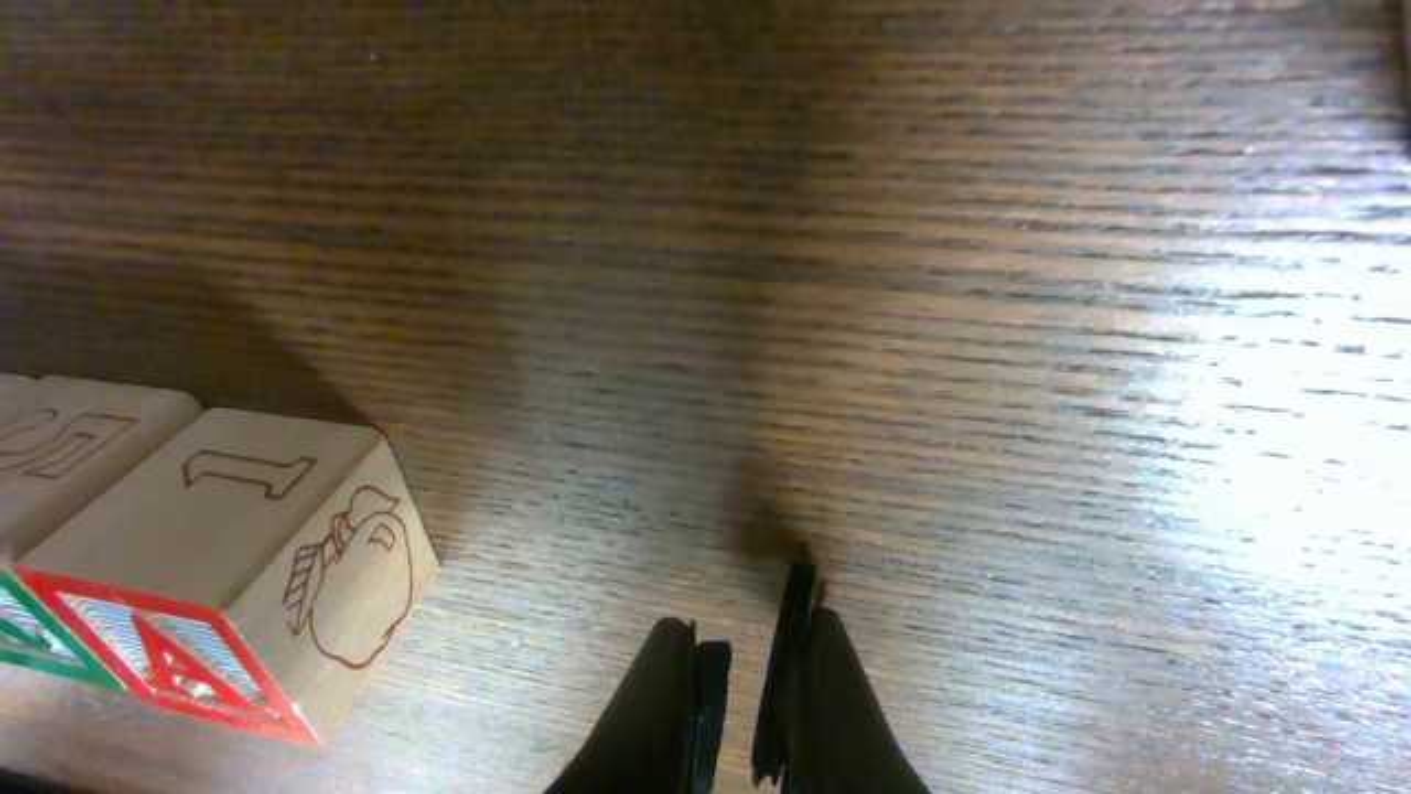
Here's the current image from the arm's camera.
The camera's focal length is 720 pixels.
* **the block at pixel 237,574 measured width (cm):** 4.7
